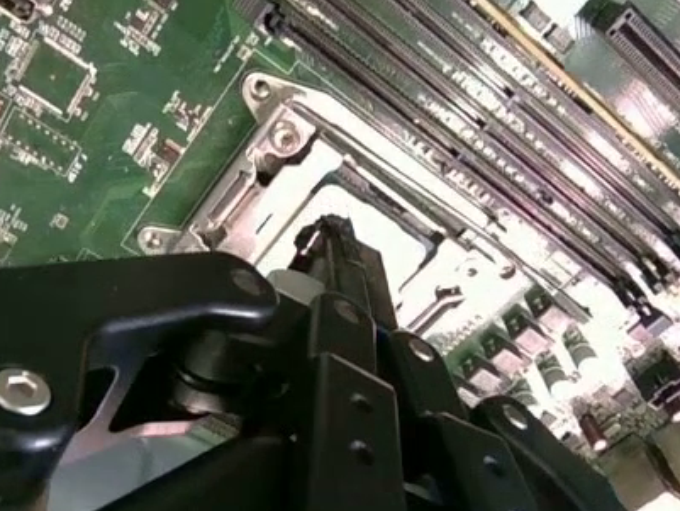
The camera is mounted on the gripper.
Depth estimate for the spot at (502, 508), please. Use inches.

Roughly 3.4 in

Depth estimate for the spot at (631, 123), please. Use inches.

Roughly 7.7 in

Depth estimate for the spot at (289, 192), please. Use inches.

Roughly 7.5 in

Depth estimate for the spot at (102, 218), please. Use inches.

Roughly 7.8 in

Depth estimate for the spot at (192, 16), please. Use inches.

Roughly 6.8 in

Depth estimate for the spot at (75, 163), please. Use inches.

Roughly 7.5 in

